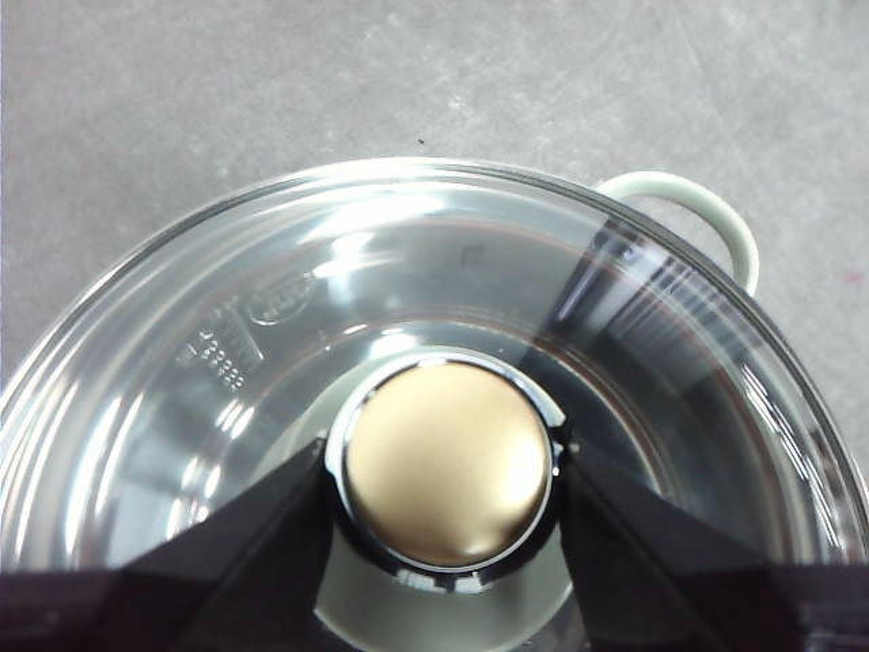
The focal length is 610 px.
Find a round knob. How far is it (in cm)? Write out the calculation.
Pixel: (448, 447)
Edges: (346, 465), (550, 465)
Size in the image = 550 − 346 = 204 px
True size ≈ 3.5 cm
Depth = focal length × true size / size in the image = 610 × 3.5 / 204 = 10.5 cm
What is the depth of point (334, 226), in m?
0.189
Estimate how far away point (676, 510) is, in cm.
9.4
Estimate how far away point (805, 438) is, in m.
0.176
